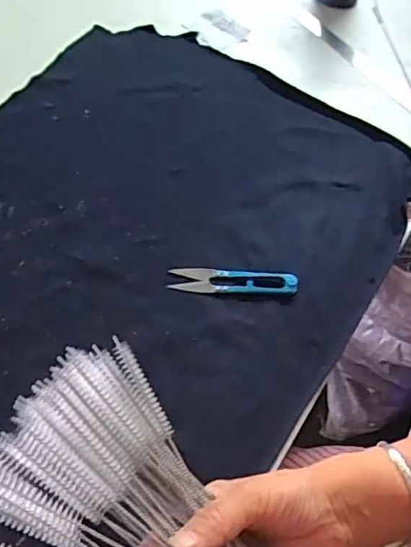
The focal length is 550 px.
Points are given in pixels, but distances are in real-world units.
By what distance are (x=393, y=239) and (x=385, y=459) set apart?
0.282m

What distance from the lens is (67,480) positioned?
11.59 inches

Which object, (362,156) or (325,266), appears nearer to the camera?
(325,266)

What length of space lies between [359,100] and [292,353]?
41.7 centimetres

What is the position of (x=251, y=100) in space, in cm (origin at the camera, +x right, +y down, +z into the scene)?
(6.0, -22.6, 71.4)

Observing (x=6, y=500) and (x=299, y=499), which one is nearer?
(x=6, y=500)

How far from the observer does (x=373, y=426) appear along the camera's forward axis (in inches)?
43.06

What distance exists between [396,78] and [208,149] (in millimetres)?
307

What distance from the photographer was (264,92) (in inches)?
28.50

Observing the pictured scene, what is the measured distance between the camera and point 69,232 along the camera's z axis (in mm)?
563

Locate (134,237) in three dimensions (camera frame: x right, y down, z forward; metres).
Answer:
(-0.072, -0.037, 0.564)

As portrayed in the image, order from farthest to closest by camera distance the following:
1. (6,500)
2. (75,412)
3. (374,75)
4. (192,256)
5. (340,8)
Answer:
(340,8) > (374,75) > (192,256) > (75,412) > (6,500)

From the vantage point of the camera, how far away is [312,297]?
1.705 feet

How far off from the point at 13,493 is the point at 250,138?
479mm

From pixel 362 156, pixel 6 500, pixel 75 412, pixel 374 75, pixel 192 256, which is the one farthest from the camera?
pixel 374 75

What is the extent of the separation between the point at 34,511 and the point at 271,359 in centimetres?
24.8

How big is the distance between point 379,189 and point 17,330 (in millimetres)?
406

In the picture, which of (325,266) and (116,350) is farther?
(325,266)

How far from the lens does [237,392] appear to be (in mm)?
456

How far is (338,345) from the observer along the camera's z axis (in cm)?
48.6

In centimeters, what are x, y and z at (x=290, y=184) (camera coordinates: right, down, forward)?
(9.6, -10.0, 61.2)

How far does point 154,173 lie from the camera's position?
1.993ft

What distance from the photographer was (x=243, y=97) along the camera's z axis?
2.345 feet
